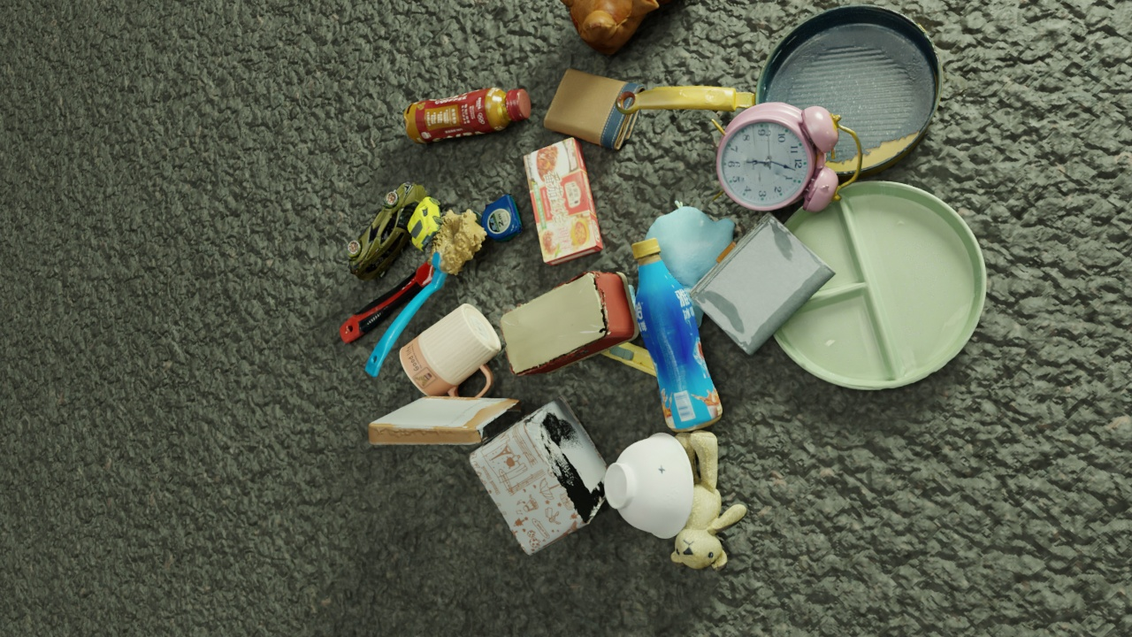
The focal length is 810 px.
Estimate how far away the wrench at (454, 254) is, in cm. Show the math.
Edge pixels: (471, 209), (345, 342)
Physical size across the line of sight ≈ 25.5 cm
Size in pixels = sqrt((471 - 345)^2 + (342 - 209)^2) = 183 px
Distance = focal length * physical size / size in pixels = 810 * 25.5 / 183 = 112.9 cm
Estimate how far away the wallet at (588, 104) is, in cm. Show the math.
Edge pixels: (554, 95), (635, 121)
Physical size across the line of sight ≈ 10.9 cm
Size in pixels = sqrt((635 - 554)^2 + (121 - 95)^2) = 85 px
Distance = focal length * physical size / size in pixels = 810 * 10.9 / 85 = 103.9 cm
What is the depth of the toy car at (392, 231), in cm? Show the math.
Edge pixels: (422, 186), (355, 275)
Physical size across the line of sight ≈ 15.5 cm
Size in pixels = sqrt((422 - 355)^2 + (275 - 186)^2) = 111 px
Distance = focal length * physical size / size in pixels = 810 * 15.5 / 111 = 113.1 cm
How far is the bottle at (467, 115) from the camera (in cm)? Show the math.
Edge pixels: (405, 124), (531, 103)
Physical size across the line of sight ≈ 17.4 cm
Size in pixels = sqrt((531 - 405)^2 + (124 - 103)^2) = 128 px
Distance = focal length * physical size / size in pixels = 810 * 17.4 / 128 = 110.1 cm
